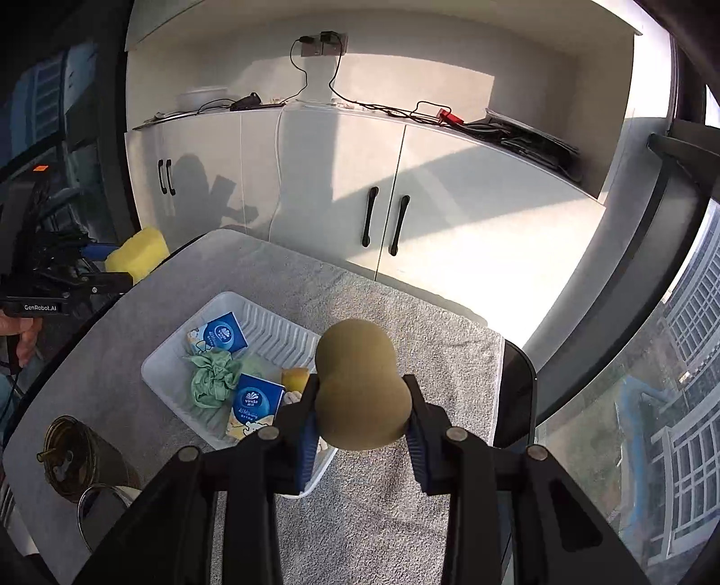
Return the name of the smaller real object: the green cloth seen at column 216, row 378 or the tan gourd-shaped sponge seen at column 363, row 403.
The tan gourd-shaped sponge.
Which way across the photo must the tan gourd-shaped sponge seen at column 363, row 403 be dragged so that it reaches the green cloth seen at column 216, row 378? Answer right or left.
Left.
If the white snack tray seen at column 286, row 344 is the reference, is the tan gourd-shaped sponge seen at column 363, row 403 farther from the camera or closer?
Closer.
to bring the green cloth seen at column 216, row 378 to the tan gourd-shaped sponge seen at column 363, row 403, closer to camera or farther from camera?
Closer.
